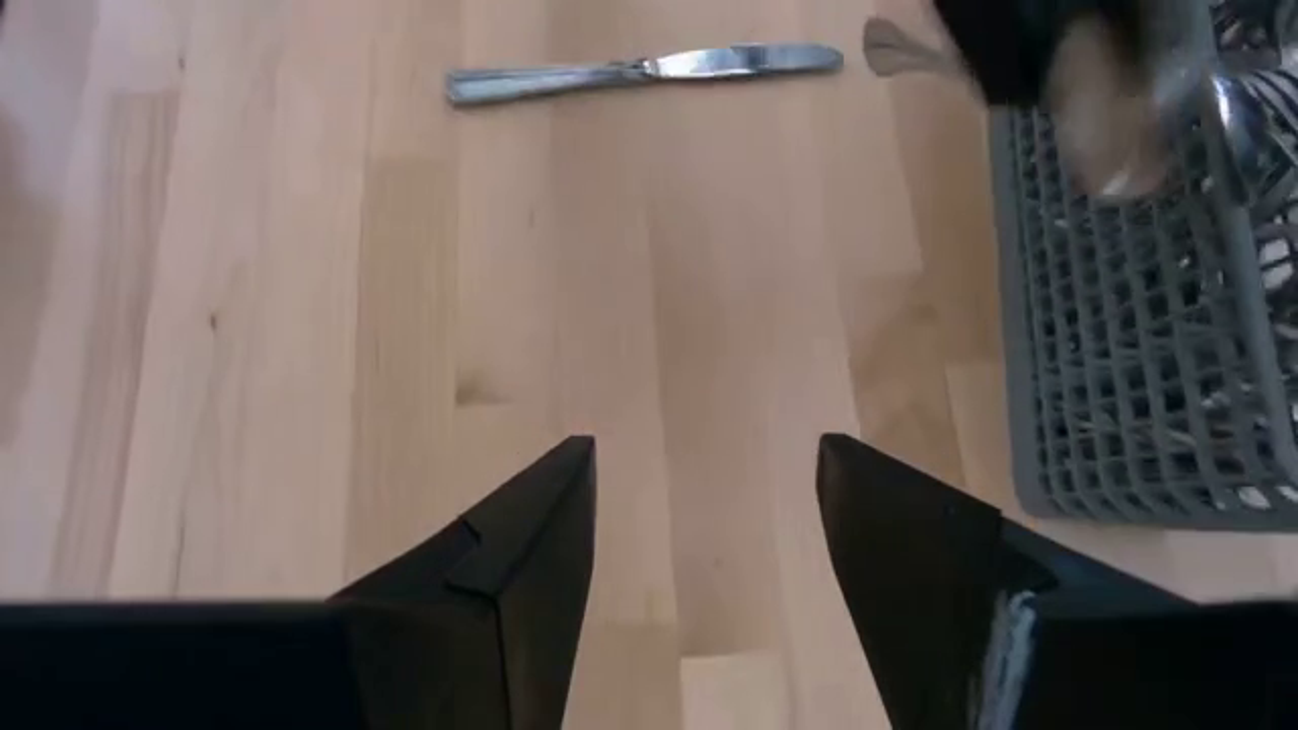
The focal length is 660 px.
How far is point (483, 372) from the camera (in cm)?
30.8
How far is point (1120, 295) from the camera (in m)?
0.251
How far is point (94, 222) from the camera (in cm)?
31.4
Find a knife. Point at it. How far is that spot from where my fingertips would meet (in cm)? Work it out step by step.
Where the fingertips would meet: pixel (711, 472), depth ≈ 10.9 cm
Knife: pixel (751, 59), depth ≈ 36.1 cm
Forward = object depth - fingertip depth = 36.1 - 10.9 = 25.2 cm
Right of the fingertips ≈ 4.7 cm
Down from the fingertips ≈ -18.4 cm
Straight-line distance = sqrt(forward^2 + right^2 + down^2) = sqrt(25.2^2 + 4.7^2 + (-18.4)^2) = 31.6 cm
